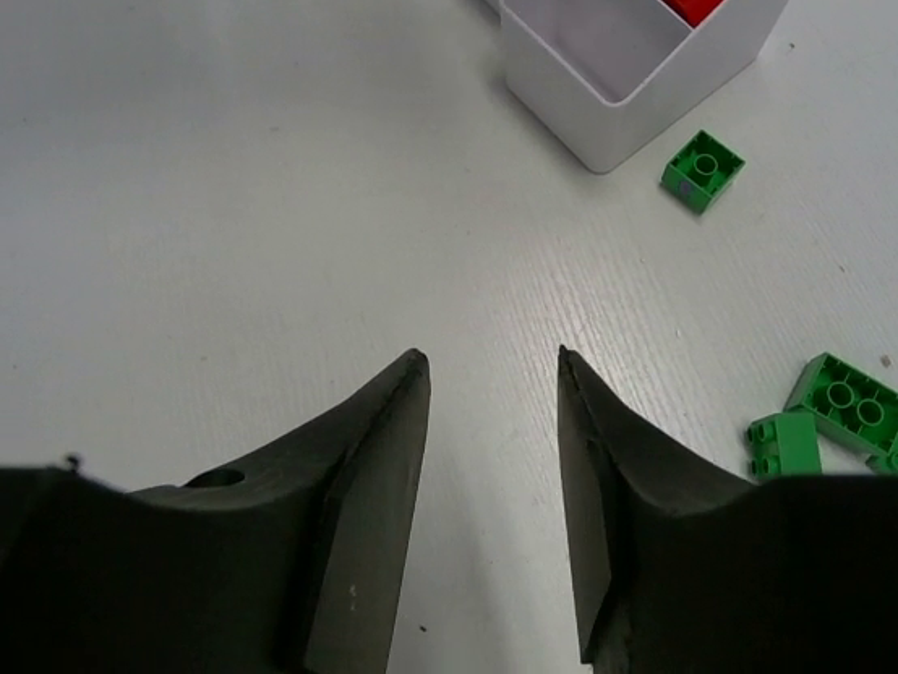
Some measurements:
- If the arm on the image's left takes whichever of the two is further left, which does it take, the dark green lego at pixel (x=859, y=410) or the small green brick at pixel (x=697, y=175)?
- The small green brick
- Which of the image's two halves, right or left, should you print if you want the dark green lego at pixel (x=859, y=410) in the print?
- Right
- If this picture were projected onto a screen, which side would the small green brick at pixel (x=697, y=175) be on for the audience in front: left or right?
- Right
